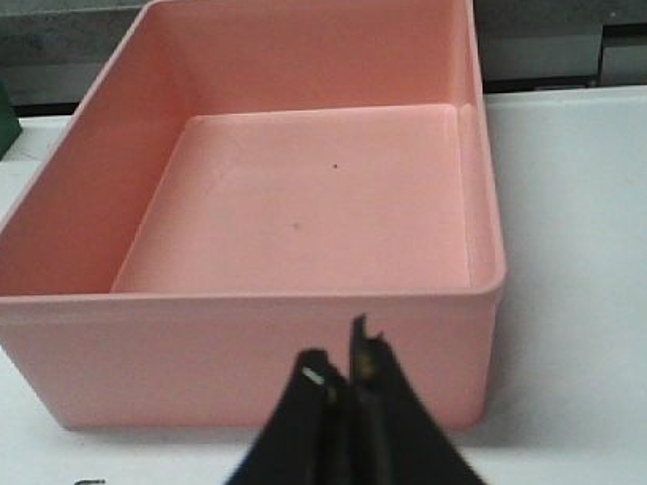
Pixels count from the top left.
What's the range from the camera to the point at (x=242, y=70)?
59.9cm
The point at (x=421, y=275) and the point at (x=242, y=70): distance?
23.7cm
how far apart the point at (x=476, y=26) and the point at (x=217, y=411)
35.5cm
